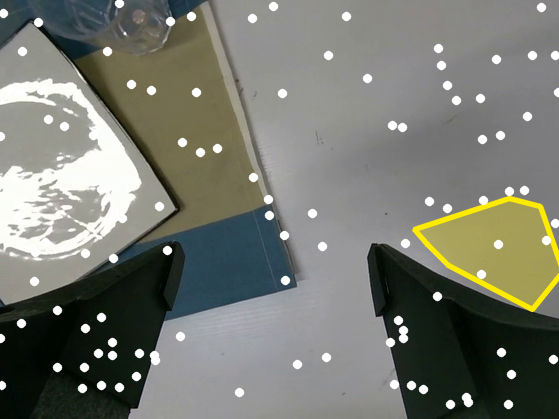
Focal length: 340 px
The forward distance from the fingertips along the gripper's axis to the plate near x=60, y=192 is 0.156 m.
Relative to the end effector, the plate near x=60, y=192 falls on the left.
